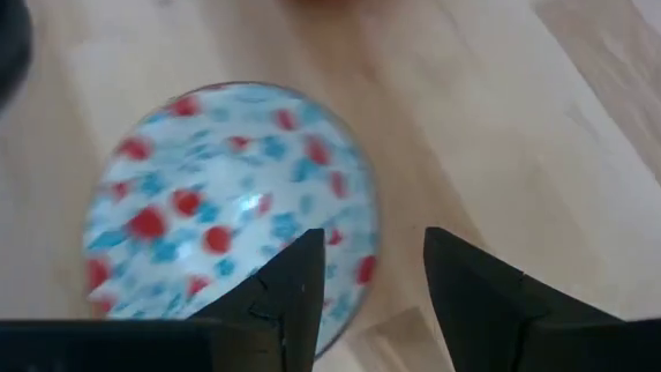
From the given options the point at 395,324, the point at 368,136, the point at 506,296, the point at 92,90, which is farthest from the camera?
the point at 92,90

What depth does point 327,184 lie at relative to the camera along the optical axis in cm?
17.5

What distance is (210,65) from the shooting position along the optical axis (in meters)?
0.23

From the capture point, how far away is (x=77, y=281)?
21.2 cm

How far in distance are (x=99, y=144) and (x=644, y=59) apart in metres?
0.31

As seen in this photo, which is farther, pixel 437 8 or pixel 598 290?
pixel 437 8

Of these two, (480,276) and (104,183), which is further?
(104,183)

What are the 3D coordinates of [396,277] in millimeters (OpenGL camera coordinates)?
(33, -46, -185)

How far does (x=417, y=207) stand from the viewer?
19.0 cm

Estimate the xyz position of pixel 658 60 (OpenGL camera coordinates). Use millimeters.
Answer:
(170, 65, -185)

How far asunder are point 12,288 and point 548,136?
306mm

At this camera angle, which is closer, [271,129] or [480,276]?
[480,276]

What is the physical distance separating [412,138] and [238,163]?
0.09 m

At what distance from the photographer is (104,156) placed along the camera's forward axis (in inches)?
8.85

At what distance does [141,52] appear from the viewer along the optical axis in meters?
0.24

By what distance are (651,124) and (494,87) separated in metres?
0.08

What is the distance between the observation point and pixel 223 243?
19.2cm

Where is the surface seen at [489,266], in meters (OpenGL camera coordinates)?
(0.034, -0.017, -0.078)

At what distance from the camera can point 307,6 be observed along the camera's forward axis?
0.22m

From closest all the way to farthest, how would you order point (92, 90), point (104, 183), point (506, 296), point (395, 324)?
point (506, 296)
point (104, 183)
point (395, 324)
point (92, 90)

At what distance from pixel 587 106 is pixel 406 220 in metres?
0.11

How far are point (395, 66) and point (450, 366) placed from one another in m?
0.16

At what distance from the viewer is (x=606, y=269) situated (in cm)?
17.1
